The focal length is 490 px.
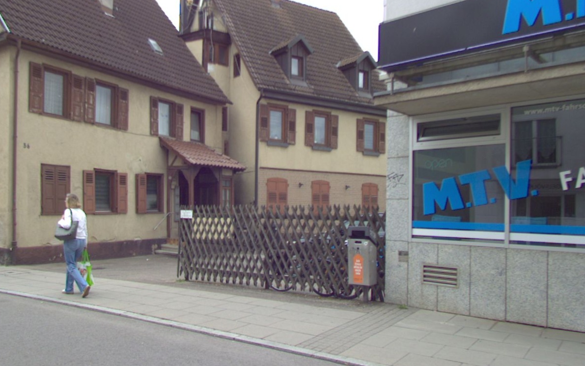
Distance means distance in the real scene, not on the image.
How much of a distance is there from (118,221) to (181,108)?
515cm

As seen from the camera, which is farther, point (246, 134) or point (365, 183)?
point (365, 183)

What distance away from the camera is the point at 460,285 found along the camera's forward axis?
7.08 metres

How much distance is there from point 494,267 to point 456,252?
0.49 metres

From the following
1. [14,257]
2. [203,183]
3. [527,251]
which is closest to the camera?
[527,251]

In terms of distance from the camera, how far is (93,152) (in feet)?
47.0

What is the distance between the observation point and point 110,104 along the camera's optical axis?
612 inches

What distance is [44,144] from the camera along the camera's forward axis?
42.0ft

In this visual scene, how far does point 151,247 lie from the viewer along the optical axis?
648 inches

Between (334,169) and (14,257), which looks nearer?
(14,257)

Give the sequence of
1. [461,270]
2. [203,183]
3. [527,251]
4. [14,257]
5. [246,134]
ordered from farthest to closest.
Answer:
[246,134]
[203,183]
[14,257]
[461,270]
[527,251]

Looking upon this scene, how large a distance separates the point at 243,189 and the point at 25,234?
9.74 m

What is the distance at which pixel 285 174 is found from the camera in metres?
20.5

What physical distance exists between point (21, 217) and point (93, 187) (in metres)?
2.57

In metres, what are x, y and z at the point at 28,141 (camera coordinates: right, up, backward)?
(-7.11, 1.12, -12.35)

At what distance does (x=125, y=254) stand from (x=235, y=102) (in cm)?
865

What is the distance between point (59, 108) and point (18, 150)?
2179 mm

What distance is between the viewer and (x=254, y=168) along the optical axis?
1987 centimetres

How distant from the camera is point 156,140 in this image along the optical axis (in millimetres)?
16886

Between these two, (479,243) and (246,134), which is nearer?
(479,243)

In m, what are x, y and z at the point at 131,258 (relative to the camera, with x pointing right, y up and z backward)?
(-5.28, -2.42, -15.48)

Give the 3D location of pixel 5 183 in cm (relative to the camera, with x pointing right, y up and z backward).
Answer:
(-744, 2, -1175)

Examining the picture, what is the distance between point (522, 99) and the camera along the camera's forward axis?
672cm
